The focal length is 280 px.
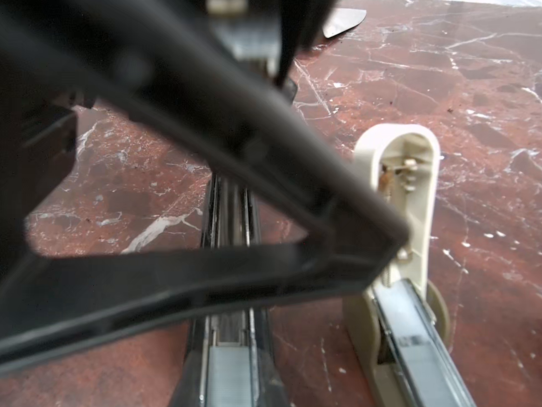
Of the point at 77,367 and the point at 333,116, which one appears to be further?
the point at 333,116

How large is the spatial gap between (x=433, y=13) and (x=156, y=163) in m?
0.47

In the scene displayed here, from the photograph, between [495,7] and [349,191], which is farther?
[495,7]

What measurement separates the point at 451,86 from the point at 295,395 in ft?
0.96

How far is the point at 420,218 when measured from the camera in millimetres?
110

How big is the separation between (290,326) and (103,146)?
20.1cm

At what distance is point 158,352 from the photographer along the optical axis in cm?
11.4

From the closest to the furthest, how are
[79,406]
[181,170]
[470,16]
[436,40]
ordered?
[79,406]
[181,170]
[436,40]
[470,16]

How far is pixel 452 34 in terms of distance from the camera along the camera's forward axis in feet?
1.28

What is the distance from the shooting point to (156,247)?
0.15m

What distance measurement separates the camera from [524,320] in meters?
0.14

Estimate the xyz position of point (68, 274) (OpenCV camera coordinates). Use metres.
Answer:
(-0.033, 0.011, 0.041)

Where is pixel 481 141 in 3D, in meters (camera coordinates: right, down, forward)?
(0.145, -0.041, 0.227)

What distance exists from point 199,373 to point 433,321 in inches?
3.34

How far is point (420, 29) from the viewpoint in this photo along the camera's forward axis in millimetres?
411

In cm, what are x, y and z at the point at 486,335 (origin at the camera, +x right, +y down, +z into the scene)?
(8.5, 5.0, 13.0)

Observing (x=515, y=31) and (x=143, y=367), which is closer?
(x=143, y=367)

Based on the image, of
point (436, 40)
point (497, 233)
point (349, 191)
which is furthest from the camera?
point (436, 40)

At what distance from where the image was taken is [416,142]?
99mm

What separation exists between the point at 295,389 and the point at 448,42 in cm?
40.8

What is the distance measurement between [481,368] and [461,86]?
24.7 cm

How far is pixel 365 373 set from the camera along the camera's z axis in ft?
0.37

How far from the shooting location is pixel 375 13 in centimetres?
47.3
